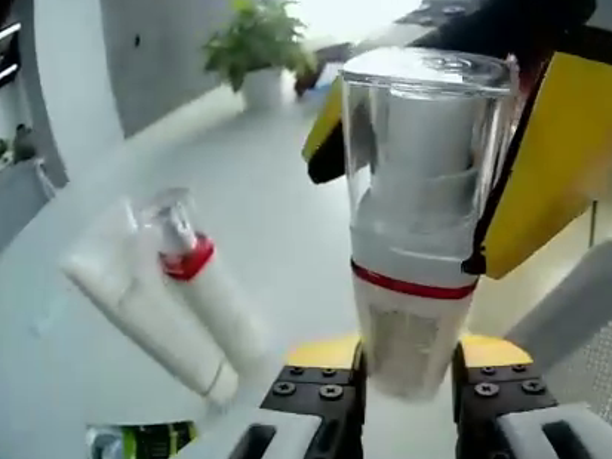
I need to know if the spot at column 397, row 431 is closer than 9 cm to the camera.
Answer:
No
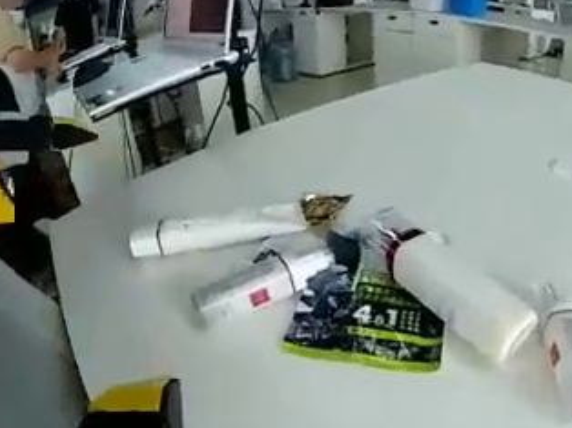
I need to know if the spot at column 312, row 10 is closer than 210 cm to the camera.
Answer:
No
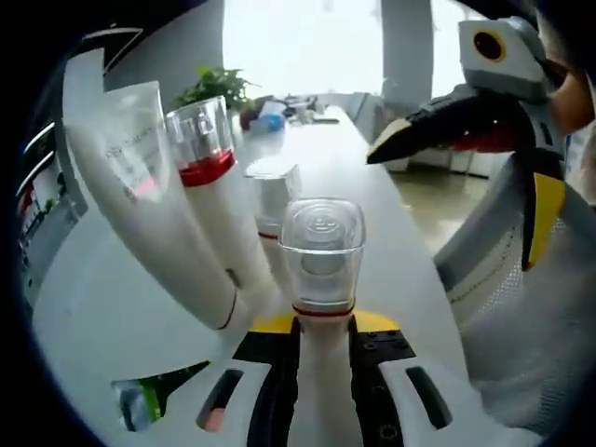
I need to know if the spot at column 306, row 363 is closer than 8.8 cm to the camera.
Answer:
No
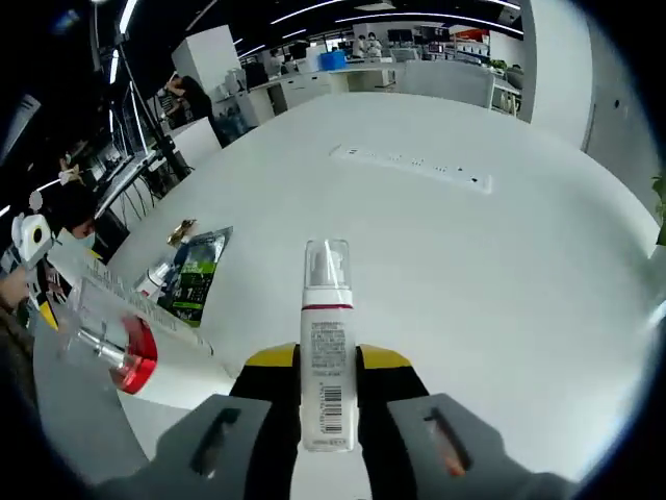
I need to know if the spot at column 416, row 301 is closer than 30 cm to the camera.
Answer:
Yes
